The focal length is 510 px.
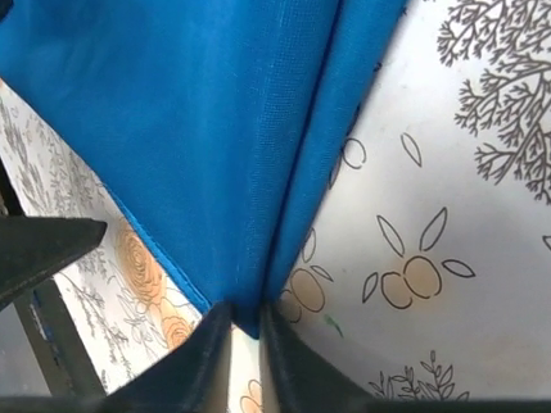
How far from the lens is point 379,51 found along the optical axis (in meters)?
0.10

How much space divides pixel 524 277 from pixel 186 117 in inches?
3.89

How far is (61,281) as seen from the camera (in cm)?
29.5

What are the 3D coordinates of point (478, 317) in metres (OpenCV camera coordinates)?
(0.041, 0.023, 0.103)

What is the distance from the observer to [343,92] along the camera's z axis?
0.11 metres

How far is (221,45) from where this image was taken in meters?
0.13

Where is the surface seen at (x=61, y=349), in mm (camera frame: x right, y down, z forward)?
(-147, 98, 331)

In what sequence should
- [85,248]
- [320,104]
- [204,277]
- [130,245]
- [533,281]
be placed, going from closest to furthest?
[533,281]
[320,104]
[204,277]
[85,248]
[130,245]

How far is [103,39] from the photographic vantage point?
0.587ft

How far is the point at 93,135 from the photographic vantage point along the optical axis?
191mm

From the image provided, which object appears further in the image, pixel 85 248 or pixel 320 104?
pixel 85 248

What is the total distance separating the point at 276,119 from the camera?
11.8cm

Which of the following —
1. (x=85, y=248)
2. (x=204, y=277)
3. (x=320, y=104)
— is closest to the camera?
(x=320, y=104)

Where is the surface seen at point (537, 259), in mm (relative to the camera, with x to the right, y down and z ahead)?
(47, 10, 92)

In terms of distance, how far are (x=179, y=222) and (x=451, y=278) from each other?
0.09 meters

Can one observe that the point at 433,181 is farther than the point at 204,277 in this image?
No

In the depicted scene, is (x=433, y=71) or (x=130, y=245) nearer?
(x=433, y=71)

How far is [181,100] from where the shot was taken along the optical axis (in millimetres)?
150

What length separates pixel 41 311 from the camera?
13.57 inches

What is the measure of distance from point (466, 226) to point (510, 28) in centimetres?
3.6

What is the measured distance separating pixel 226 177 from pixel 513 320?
0.252ft

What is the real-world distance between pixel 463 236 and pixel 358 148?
0.099ft

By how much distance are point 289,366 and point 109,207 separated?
0.15 metres
